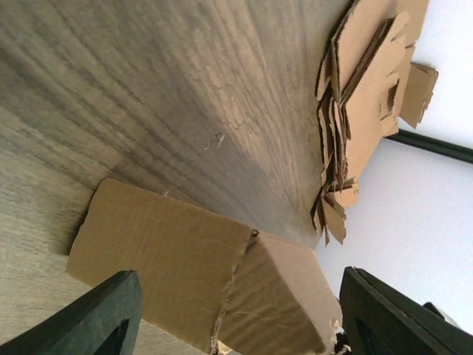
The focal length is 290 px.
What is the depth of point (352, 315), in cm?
8.4
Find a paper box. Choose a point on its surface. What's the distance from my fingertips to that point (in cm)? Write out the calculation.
Where the fingertips would meet: at (241, 285), depth ≈ 9.5 cm
Paper box: at (220, 280), depth ≈ 11.4 cm
Forward = object depth − fingertip depth = 11.4 − 9.5 = 1.9 cm
Right of the fingertips ≈ -0.8 cm
Down from the fingertips ≈ 0.5 cm
Straight-line distance = √(forward² + right² + down²) = √(1.9² + (-0.8)² + 0.5²) = 2.1 cm
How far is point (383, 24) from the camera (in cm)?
45.1
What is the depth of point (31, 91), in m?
0.11
